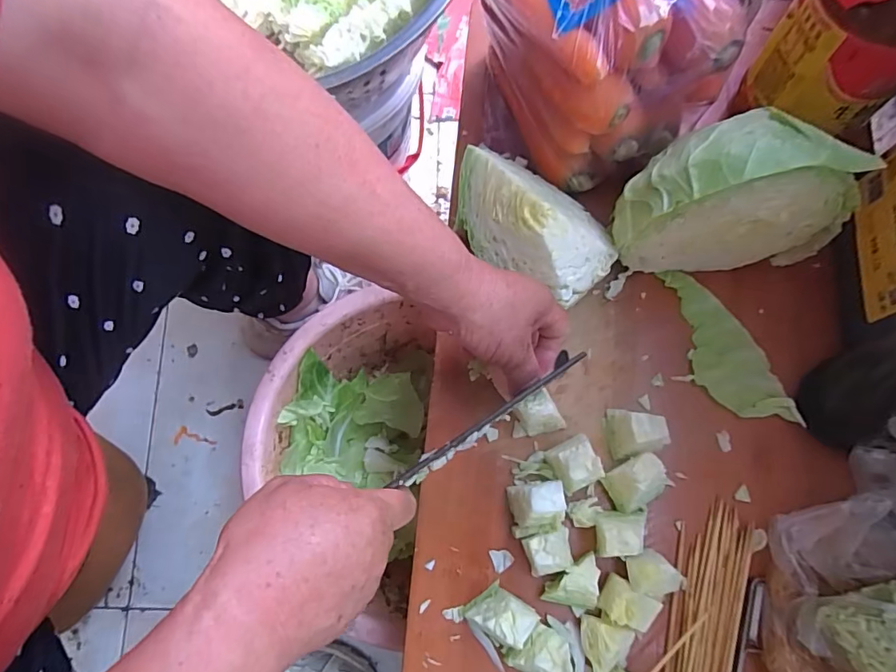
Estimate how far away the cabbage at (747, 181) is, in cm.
37.3
